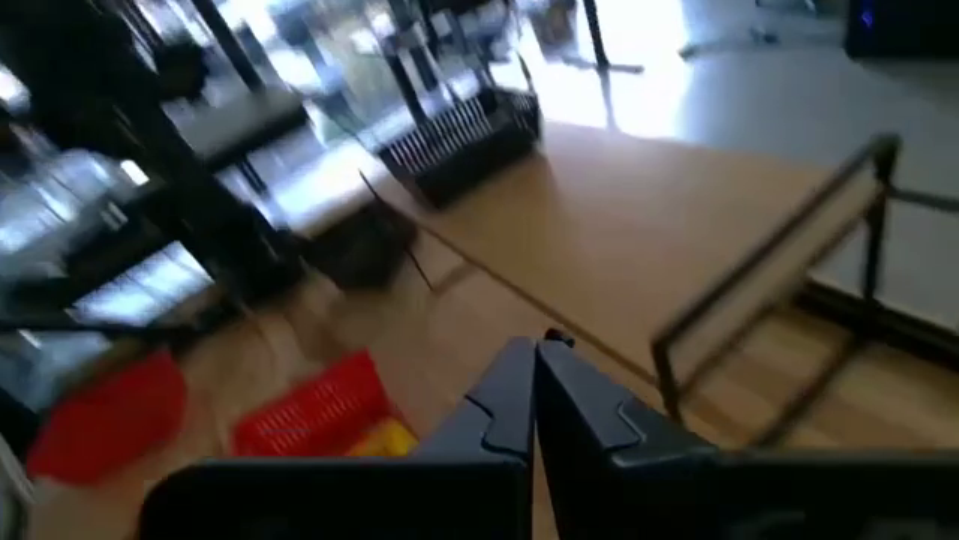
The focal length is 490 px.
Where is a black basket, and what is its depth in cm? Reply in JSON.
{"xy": [457, 149], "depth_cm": 48.0}
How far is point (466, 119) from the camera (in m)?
0.56
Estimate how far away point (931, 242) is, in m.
1.45
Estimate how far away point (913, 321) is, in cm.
37.2
